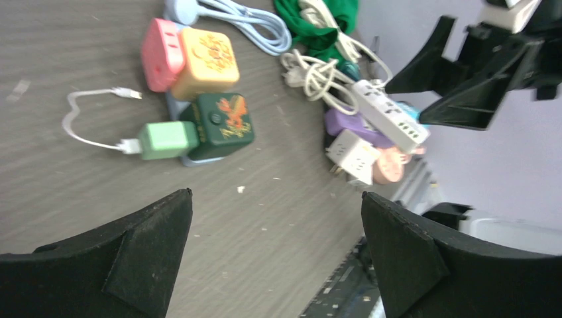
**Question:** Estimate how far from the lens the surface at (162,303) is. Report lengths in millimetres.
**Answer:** 110 millimetres

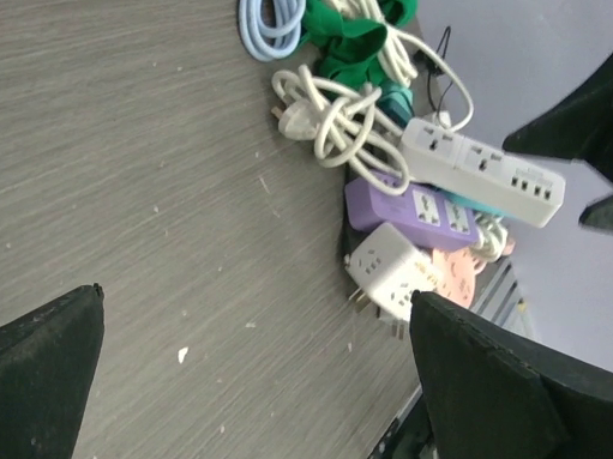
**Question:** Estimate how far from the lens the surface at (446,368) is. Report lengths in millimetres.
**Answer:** 120 millimetres

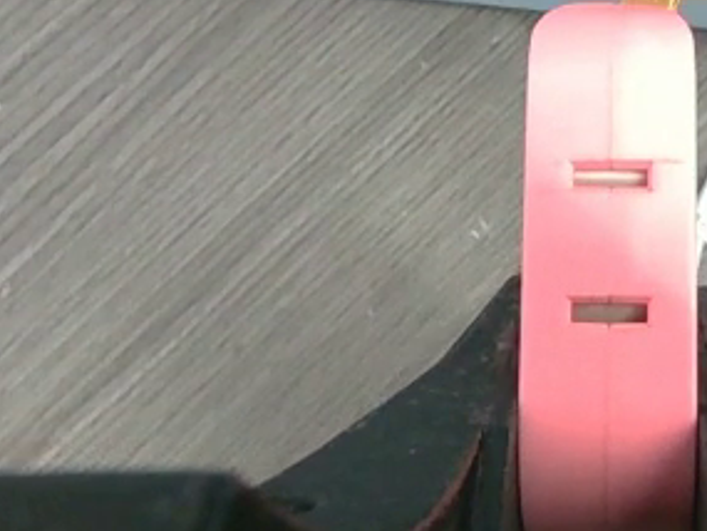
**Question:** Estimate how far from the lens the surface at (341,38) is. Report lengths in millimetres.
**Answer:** 259 millimetres

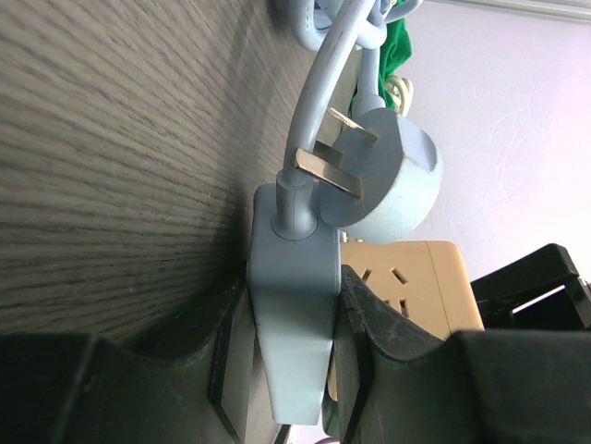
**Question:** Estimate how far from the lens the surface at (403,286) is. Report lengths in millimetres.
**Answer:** 159 millimetres

